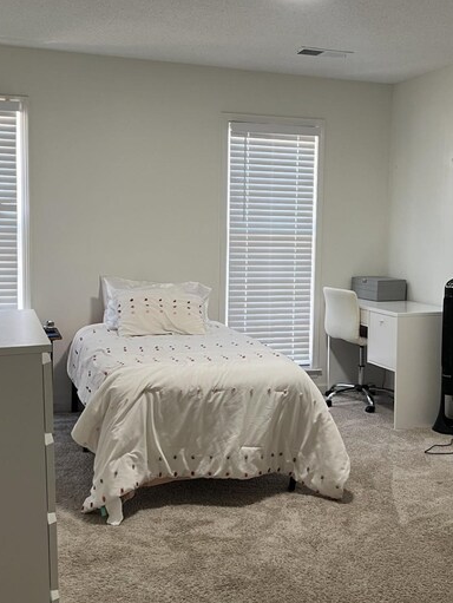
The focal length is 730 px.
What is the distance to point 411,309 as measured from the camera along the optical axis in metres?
5.29

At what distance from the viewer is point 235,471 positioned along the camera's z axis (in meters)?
3.71

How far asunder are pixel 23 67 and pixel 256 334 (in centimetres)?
262

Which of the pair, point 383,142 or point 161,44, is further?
point 383,142

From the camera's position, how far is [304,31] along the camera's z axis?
4.42 metres

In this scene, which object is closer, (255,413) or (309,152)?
(255,413)

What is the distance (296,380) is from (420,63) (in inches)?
107

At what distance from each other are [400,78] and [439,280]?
166cm

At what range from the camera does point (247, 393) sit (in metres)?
3.76

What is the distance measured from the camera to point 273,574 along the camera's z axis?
299 centimetres

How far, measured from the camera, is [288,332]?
6021mm

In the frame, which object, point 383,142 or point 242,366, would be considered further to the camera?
point 383,142

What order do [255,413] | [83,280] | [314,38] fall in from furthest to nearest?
[83,280]
[314,38]
[255,413]

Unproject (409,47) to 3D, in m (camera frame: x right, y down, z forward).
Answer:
(1.20, -1.66, 4.72)

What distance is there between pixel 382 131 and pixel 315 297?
59.3 inches

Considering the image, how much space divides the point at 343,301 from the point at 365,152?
4.49 ft

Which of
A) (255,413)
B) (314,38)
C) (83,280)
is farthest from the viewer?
(83,280)

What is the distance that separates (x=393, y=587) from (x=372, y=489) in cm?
107

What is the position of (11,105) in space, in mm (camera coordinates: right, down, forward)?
(-1475, -1349, 5138)

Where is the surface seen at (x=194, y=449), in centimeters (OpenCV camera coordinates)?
(-16, 74, 372)

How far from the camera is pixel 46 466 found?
2.30 metres

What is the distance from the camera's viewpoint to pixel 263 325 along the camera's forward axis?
19.5 feet

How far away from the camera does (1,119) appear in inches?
202
